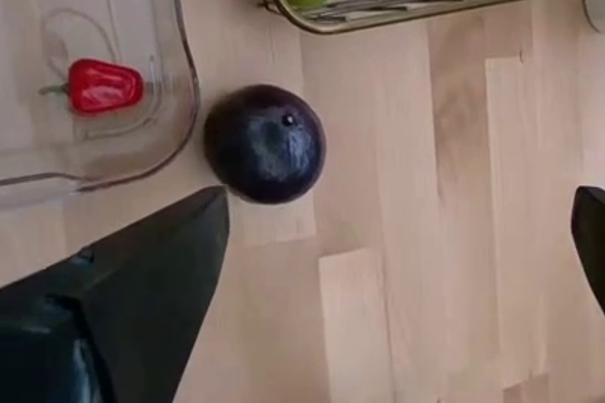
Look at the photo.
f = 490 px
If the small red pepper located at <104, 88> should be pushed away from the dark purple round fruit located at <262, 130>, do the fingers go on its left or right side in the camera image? Right
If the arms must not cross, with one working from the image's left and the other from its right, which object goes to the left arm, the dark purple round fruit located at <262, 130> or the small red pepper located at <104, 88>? The small red pepper
